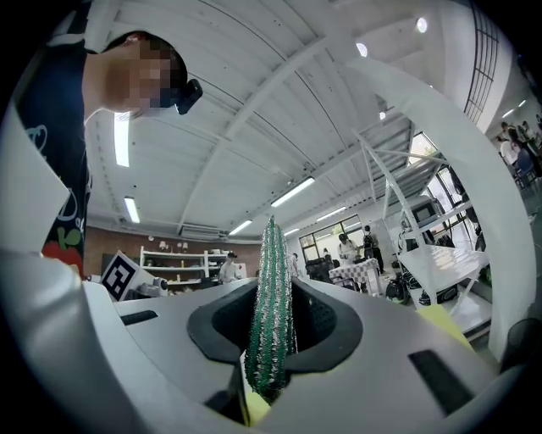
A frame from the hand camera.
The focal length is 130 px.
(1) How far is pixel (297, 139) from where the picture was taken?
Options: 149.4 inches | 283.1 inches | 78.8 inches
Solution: 78.8 inches
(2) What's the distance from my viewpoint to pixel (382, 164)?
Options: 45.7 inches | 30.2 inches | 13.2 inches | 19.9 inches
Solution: 30.2 inches
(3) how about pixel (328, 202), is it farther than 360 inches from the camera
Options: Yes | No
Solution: No
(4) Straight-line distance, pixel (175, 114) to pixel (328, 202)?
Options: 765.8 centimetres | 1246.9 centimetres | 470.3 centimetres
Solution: 470.3 centimetres
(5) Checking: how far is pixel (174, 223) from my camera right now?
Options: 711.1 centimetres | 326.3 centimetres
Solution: 326.3 centimetres
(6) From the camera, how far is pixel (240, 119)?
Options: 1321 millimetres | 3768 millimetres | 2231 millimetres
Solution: 1321 millimetres
